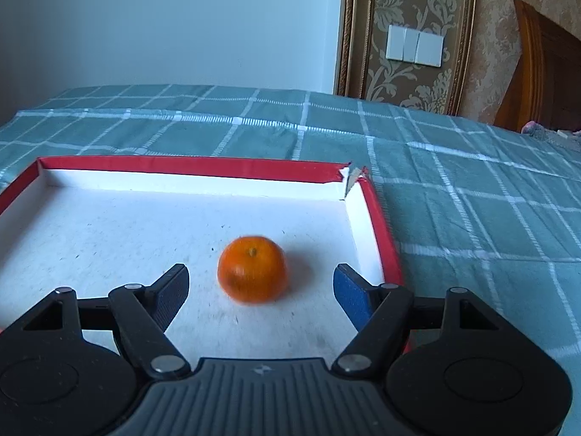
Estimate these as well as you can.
**Question:** What is the Euclidean distance between the red tray seen at (197, 168) and the tangerine seen at (252, 275)? Round it. Answer in a sentence.
**Answer:** Going straight from the red tray to the tangerine covers 0.13m.

**Question:** Is the tangerine nearer to the camera than the red tray, or the other way round? Answer in a sentence.
**Answer:** Between the red tray and the tangerine, the lens is nearest to the tangerine.

**Question:** gripper aperture needed for the tangerine? Round it. Answer in a sentence.
**Answer:** The tangerine has a width of 0.04m.

